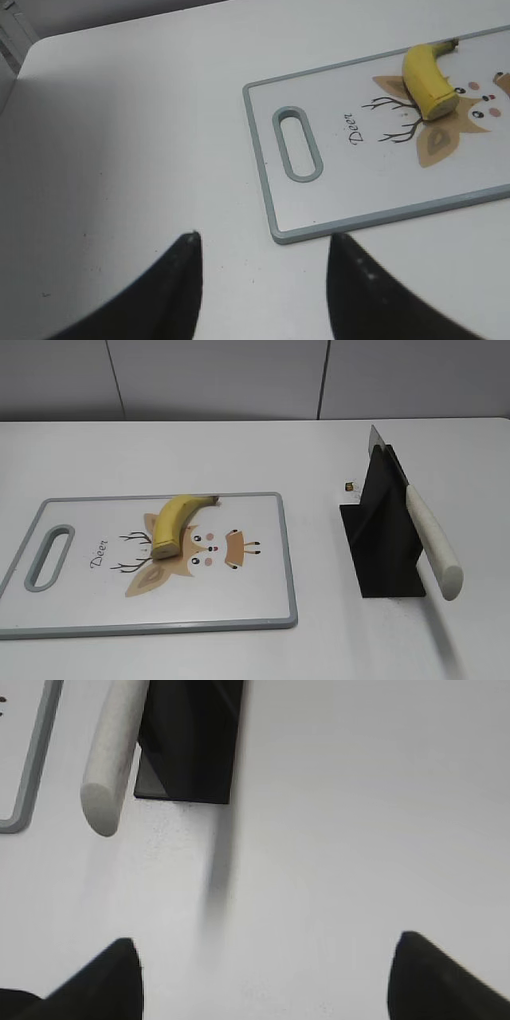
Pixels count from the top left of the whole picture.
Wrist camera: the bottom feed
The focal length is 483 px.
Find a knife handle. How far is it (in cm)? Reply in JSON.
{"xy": [114, 739], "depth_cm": 24.7}
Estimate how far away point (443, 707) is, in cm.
41.3
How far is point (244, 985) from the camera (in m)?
0.356
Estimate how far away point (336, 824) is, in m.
0.388
